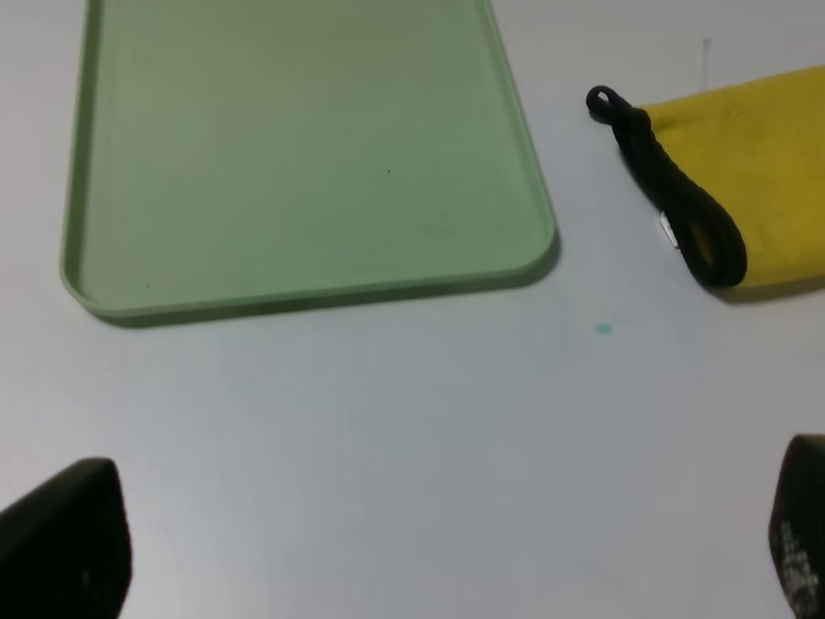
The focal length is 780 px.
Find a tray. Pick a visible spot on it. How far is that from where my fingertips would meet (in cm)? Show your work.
Where the fingertips would meet: pixel (440, 505), depth ≈ 12.4 cm
Tray: pixel (310, 295), depth ≈ 41.4 cm
Forward = object depth - fingertip depth = 41.4 - 12.4 = 29.0 cm
Right of the fingertips ≈ -6.1 cm
Down from the fingertips ≈ -4.0 cm
Distance = √(forward² + right² + down²) = √(29.0² + (-6.1)² + (-4.0)²) = 29.9 cm
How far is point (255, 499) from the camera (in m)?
0.362
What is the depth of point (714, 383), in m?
0.408
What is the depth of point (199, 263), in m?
0.424
